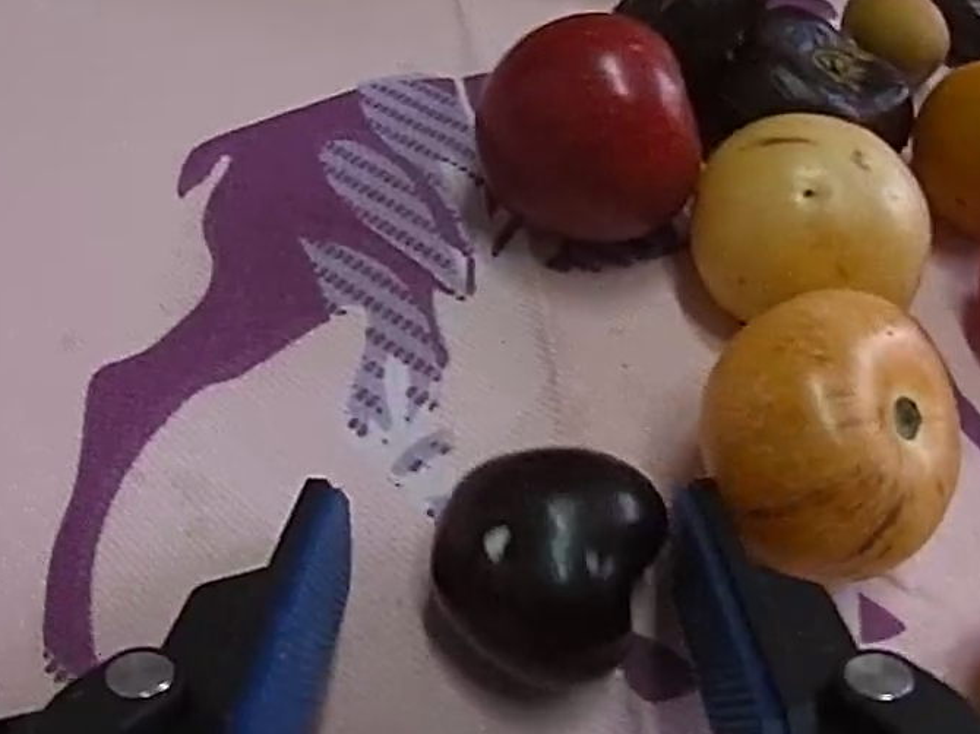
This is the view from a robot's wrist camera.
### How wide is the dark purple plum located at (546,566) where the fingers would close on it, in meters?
0.027 meters

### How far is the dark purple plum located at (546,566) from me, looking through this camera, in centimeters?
10.8 centimeters

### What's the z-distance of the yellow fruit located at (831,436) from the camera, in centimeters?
10.9 centimeters

